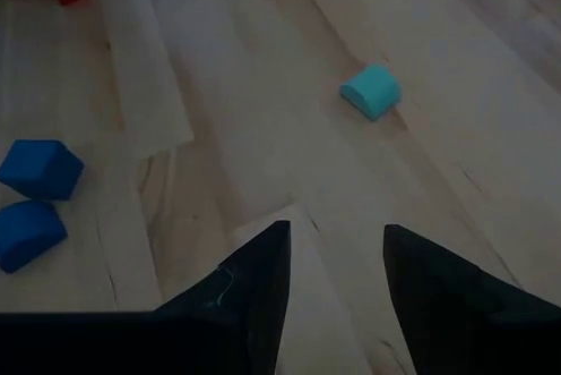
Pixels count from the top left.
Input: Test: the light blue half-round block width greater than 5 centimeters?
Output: No.
